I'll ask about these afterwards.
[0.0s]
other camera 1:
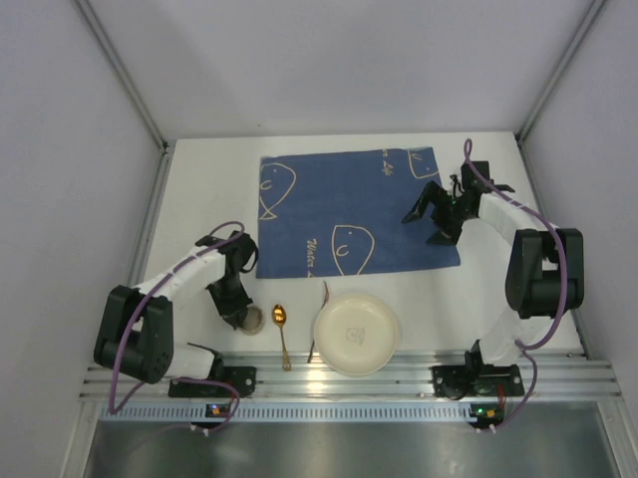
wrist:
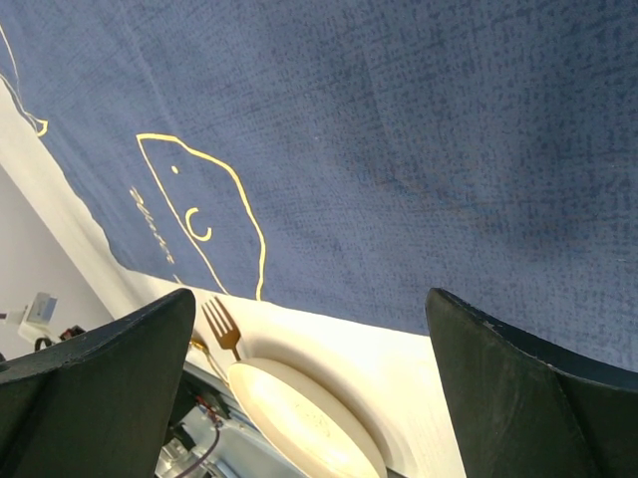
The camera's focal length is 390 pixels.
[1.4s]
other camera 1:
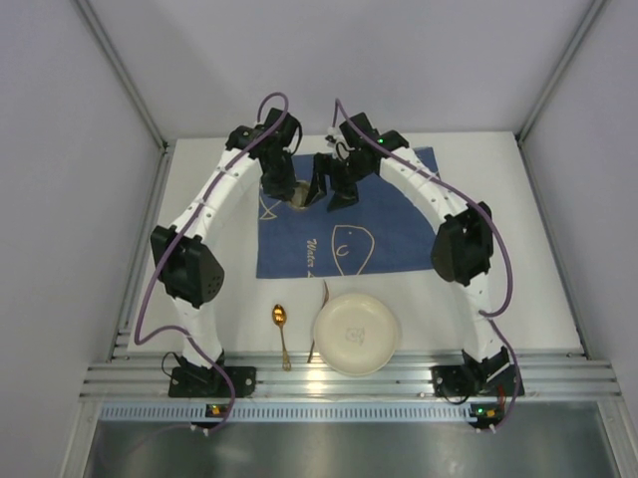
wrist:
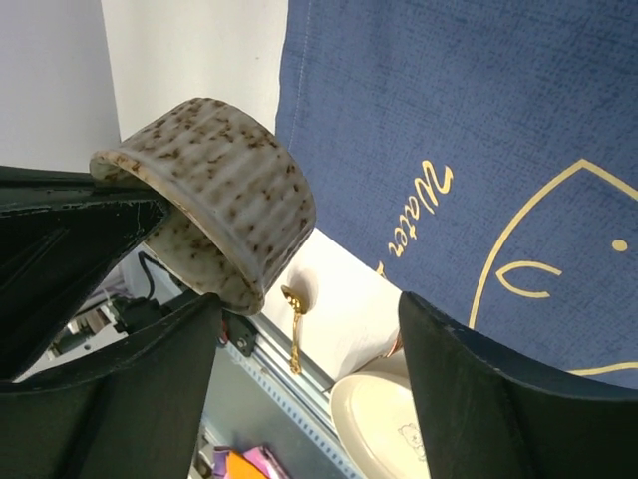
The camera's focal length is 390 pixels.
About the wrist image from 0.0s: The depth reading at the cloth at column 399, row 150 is 0.16m.
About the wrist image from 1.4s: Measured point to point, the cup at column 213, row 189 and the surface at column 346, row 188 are 0.22m apart.
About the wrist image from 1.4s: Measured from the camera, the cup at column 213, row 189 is 0.10m away.
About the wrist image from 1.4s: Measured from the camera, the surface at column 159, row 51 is 0.41m away.
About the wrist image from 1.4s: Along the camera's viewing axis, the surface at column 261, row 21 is 0.31m out.
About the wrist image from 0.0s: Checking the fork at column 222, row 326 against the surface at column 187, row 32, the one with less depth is the surface at column 187, row 32.
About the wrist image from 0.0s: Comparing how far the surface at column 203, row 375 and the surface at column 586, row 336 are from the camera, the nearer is the surface at column 586, row 336.
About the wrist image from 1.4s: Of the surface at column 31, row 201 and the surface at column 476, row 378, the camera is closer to the surface at column 476, row 378.
